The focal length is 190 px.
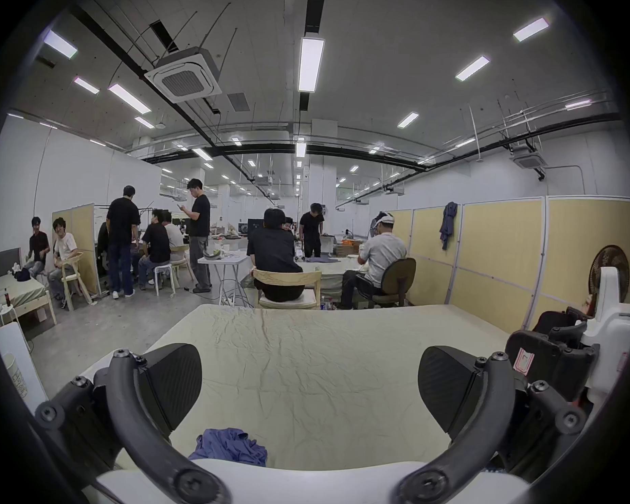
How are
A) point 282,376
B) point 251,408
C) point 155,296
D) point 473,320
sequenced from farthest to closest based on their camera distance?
1. point 155,296
2. point 473,320
3. point 282,376
4. point 251,408

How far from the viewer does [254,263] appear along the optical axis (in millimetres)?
1633

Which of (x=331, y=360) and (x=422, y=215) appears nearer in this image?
(x=331, y=360)

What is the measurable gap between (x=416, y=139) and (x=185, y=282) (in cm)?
914.4

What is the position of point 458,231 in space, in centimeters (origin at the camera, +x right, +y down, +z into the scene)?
(153.0, -21.6, 168.7)

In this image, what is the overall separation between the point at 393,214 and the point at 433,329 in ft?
8.321

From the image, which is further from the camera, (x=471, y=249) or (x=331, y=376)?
(x=471, y=249)

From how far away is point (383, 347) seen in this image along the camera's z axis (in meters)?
0.834

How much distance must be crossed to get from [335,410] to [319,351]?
1.110 ft

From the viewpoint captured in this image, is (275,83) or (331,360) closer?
(331,360)

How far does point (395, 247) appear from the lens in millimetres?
1847

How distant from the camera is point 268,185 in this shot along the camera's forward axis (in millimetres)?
7305

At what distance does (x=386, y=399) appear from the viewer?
1.674 feet

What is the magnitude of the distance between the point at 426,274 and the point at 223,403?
2463 millimetres

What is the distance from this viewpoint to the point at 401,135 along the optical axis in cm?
648.0

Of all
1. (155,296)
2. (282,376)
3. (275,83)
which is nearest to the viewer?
(282,376)

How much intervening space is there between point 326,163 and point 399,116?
3261 mm

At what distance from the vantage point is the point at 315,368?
0.694 meters

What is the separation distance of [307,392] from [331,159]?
283.73 inches

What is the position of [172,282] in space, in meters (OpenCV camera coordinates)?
(-2.178, 0.469, 2.404)

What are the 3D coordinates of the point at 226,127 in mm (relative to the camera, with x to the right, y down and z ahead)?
(-3439, -4843, 5975)

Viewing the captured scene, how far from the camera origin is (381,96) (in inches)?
173.34

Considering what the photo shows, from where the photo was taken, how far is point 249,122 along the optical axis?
601.2 centimetres
